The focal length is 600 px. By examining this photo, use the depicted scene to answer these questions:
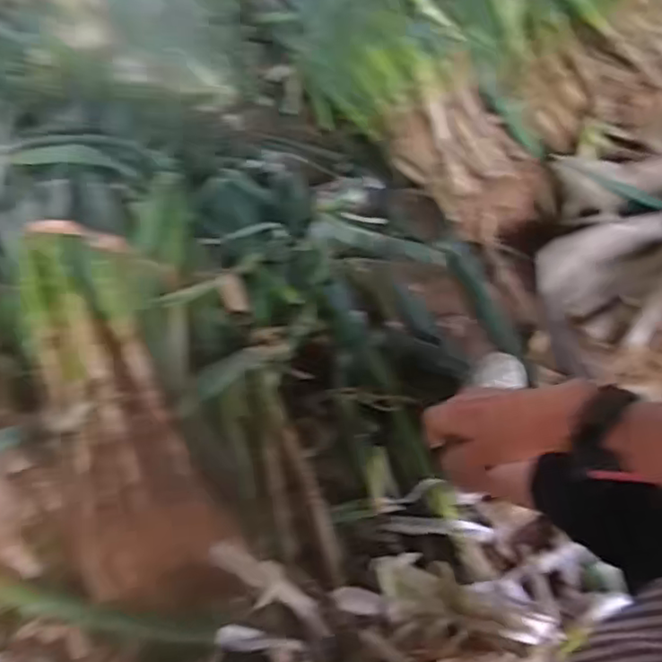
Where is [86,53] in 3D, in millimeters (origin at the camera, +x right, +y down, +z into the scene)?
(-584, -663, 1407)

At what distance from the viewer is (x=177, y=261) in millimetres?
1018

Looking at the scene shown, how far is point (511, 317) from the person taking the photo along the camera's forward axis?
3.569ft

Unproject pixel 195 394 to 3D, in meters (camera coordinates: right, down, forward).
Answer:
(-0.197, 0.091, 0.871)

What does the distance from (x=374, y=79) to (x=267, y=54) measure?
1.606 feet

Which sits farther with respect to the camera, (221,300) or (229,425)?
(221,300)

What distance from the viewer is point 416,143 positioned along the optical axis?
1.258m

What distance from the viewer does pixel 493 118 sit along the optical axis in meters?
1.297

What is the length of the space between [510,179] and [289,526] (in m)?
0.787

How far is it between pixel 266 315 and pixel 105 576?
0.481m

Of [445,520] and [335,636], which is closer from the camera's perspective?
[335,636]

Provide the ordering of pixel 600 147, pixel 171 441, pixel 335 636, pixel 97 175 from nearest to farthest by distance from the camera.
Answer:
pixel 335 636, pixel 171 441, pixel 97 175, pixel 600 147

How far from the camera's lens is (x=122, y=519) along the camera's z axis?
30.12 inches

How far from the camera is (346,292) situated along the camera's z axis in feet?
3.770

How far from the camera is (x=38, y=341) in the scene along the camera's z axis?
90.8 centimetres

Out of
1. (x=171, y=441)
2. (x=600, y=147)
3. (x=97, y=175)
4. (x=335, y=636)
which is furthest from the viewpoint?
(x=600, y=147)

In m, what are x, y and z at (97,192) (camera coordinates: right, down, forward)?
(-0.402, -0.238, 1.020)

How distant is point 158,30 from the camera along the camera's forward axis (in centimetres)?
155.5

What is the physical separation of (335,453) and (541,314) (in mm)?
458

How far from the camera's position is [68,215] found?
1.013m

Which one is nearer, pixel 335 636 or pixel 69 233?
pixel 335 636

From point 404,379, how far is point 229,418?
28.5cm

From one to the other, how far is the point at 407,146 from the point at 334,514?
78.6 cm
